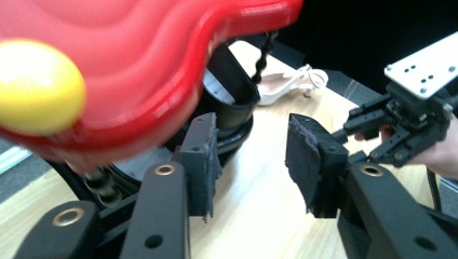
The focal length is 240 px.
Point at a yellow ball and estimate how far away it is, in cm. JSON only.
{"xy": [42, 81], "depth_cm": 7.6}
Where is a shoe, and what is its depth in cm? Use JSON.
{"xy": [307, 78], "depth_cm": 53.5}
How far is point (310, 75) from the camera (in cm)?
52.8
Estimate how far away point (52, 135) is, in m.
0.096
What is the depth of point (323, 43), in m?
1.392
